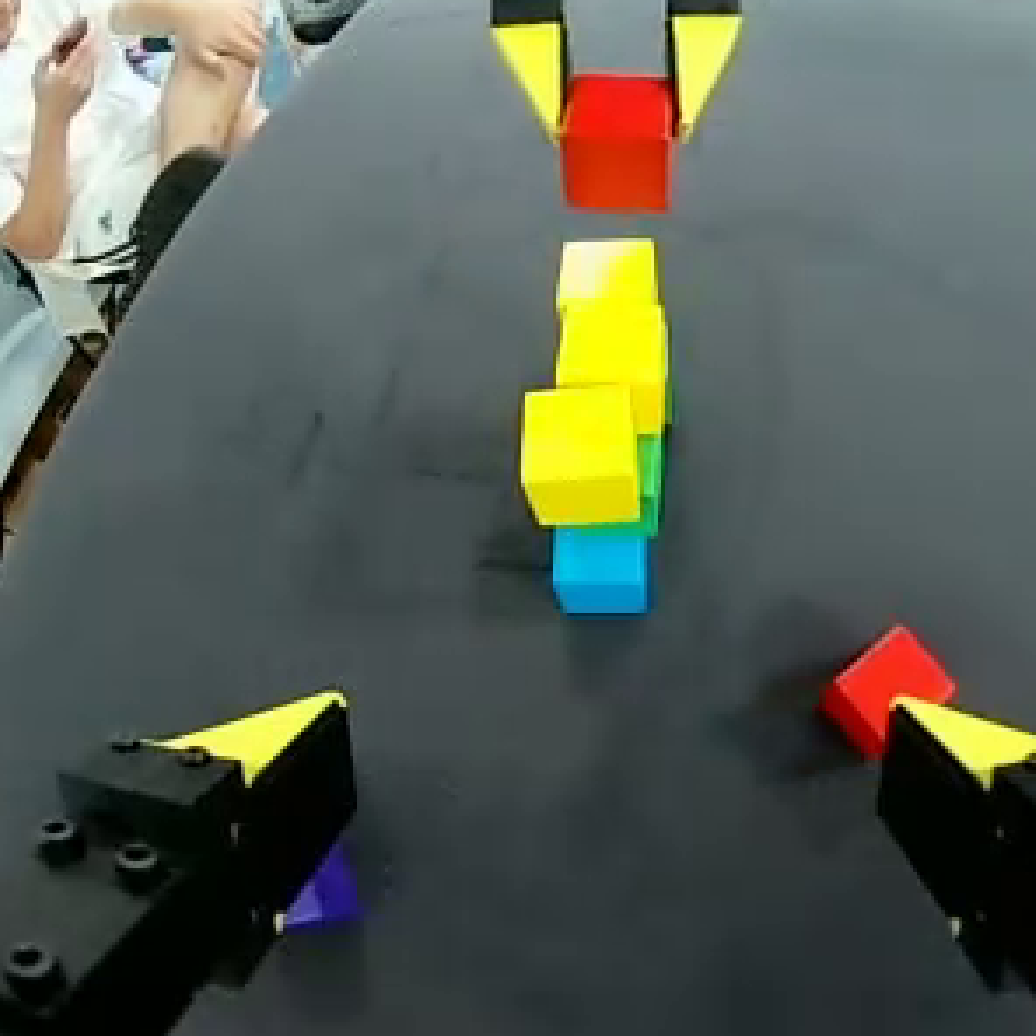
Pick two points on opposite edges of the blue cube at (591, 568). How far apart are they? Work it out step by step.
Physical size ≈ 3.1 cm
Endpoints: (554, 568), (645, 568)
Size in the image = 645 - 554 = 91 px
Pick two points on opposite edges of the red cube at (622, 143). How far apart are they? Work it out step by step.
Physical size ≈ 3.0 cm
Endpoints: (561, 143), (670, 143)
Size in the image = 670 - 561 = 109 px
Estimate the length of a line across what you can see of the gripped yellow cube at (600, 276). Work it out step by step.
Physical size ≈ 3.1 cm
Endpoints: (561, 276), (656, 276)
Size in the image = 656 - 561 = 95 px
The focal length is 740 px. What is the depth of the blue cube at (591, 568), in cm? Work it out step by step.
Depth = focal length × physical size / size in the image = 740 × 3.1 / 91 = 25.2 cm
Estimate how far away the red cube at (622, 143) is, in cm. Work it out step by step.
Depth = focal length × physical size / size in the image = 740 × 3.0 / 109 = 20.4 cm
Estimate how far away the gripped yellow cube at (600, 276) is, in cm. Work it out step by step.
Depth = focal length × physical size / size in the image = 740 × 3.1 / 95 = 24.1 cm
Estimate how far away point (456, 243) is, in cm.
38.8
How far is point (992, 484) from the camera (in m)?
0.28
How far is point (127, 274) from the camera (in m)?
1.00
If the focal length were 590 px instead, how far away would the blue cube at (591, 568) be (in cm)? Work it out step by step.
Depth = focal length × physical size / size in the image = 590 × 3.1 / 91 = 20.1 cm
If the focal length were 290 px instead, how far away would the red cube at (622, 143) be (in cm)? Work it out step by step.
Depth = focal length × physical size / size in the image = 290 × 3.0 / 109 = 8.0 cm
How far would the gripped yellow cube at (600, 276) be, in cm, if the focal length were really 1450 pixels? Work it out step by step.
Depth = focal length × physical size / size in the image = 1450 × 3.1 / 95 = 47.3 cm
